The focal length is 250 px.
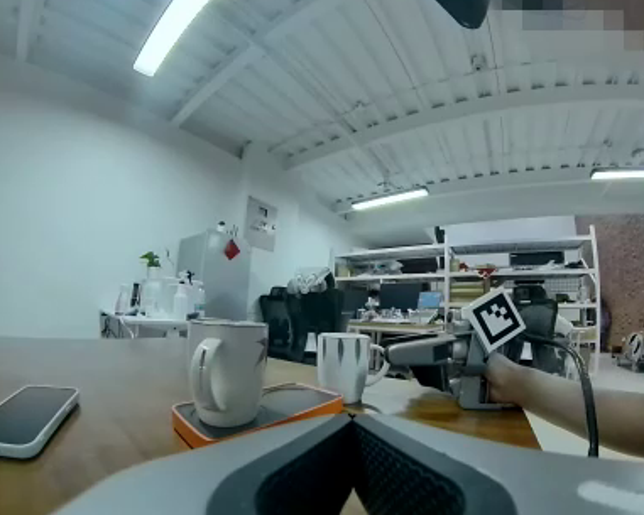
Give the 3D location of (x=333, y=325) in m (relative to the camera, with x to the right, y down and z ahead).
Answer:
(0.095, 0.560, 2.059)

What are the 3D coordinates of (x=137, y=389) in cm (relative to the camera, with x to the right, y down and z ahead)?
(-27.9, 18.5, 30.6)

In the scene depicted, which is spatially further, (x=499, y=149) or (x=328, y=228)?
(x=328, y=228)

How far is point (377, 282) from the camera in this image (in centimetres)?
399.9

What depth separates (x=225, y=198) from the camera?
3.024m

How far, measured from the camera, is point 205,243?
215.2cm

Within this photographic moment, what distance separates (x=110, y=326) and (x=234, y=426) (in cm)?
249.0

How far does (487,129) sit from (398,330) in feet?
8.140

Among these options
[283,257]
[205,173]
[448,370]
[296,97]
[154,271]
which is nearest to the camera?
[448,370]

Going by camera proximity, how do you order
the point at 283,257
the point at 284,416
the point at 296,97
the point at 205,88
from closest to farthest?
the point at 284,416 → the point at 205,88 → the point at 296,97 → the point at 283,257

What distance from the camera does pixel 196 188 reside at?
9.012ft

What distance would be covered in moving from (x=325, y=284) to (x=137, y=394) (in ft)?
5.949

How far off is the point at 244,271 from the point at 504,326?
2381mm

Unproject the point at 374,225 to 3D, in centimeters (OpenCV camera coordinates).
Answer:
(94.4, -59.6, 459.4)

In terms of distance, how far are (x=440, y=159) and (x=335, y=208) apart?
193.8cm

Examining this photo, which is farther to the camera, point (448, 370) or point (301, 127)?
point (301, 127)

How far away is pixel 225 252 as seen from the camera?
2.294 meters

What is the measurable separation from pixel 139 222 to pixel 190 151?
101.8 cm

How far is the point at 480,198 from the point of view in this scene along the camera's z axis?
3.648 metres

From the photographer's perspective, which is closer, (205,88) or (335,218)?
(205,88)

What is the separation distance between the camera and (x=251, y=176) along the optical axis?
314.9 centimetres

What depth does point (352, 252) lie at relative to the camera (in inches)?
166.94

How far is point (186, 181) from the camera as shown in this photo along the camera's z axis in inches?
104.69
